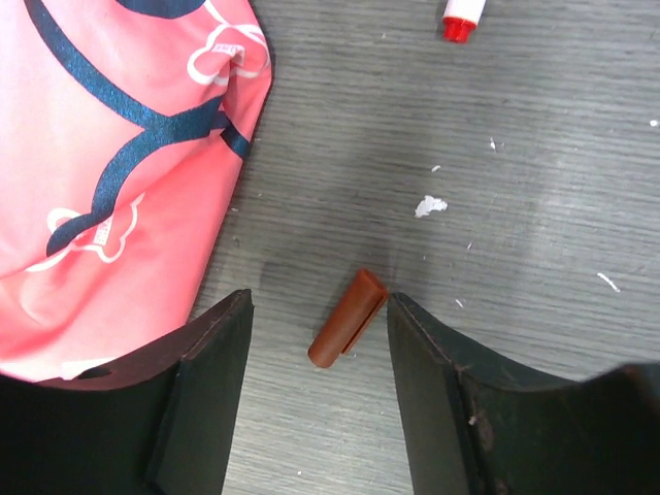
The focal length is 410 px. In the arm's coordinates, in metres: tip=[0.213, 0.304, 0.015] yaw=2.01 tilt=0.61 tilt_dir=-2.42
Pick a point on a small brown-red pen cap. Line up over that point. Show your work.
Small brown-red pen cap: pixel (347, 319)
Going straight down, the gripper lands at: (321, 294)
Gap right in the picture ~ 0.010 m
Gap up in the picture ~ -0.007 m
Picture right, in the arm's axes = (cos(yaw), sin(yaw)) = (cos(2.01), sin(2.01)) = (-0.425, 0.905)
Picture up, in the arm's axes = (-sin(yaw), cos(yaw)) = (-0.905, -0.425)
Move = gap right * picture right + gap up * picture up = 0.010 * (-0.425, 0.905) + (-0.007) * (-0.905, -0.425) = (0.002, 0.012) m
New position = tip + move = (0.213, 0.304) + (0.002, 0.012) = (0.215, 0.316) m
Distance to move = sqrt(0.002**2 + 0.012**2) = 0.012 m
Lined up before the move (within 0.02 m)? 0.012 < 0.02, so yes
